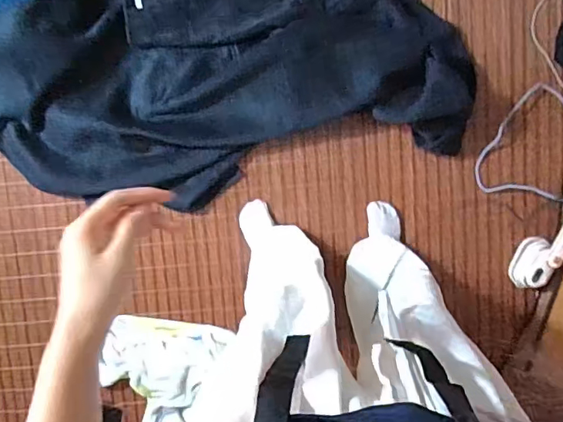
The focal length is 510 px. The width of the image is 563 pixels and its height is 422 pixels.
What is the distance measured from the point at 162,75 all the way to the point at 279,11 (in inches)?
12.10

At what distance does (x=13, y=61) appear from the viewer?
1.11 meters

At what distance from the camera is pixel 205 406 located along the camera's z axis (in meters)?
1.27

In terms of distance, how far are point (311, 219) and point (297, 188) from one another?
0.09m

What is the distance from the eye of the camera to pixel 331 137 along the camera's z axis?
48.93 inches

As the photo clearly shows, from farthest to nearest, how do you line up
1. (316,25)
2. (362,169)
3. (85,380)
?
1. (362,169)
2. (316,25)
3. (85,380)

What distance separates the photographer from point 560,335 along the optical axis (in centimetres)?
125.7

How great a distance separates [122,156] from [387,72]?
0.63 m

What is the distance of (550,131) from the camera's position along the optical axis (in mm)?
1234

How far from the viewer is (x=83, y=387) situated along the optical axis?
1.257 feet

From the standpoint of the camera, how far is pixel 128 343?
127.5cm

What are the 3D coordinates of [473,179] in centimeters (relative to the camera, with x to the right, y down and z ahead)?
(46.0, -7.7, 125.1)

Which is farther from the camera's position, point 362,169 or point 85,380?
point 362,169

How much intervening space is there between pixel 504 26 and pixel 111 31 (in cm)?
89.8

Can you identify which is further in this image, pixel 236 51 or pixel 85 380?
pixel 236 51

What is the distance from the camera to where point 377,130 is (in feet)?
4.08

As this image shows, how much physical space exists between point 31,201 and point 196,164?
16.63 inches

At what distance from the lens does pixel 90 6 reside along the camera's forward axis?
3.721 ft

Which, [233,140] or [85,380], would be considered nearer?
[85,380]

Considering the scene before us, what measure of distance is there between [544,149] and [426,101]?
34.0 centimetres

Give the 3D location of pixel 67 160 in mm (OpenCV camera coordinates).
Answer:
(-505, -119, 1196)

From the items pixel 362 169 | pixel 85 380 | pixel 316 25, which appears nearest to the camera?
pixel 85 380

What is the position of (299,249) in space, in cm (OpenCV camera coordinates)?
(4.2, 9.4, 123.4)
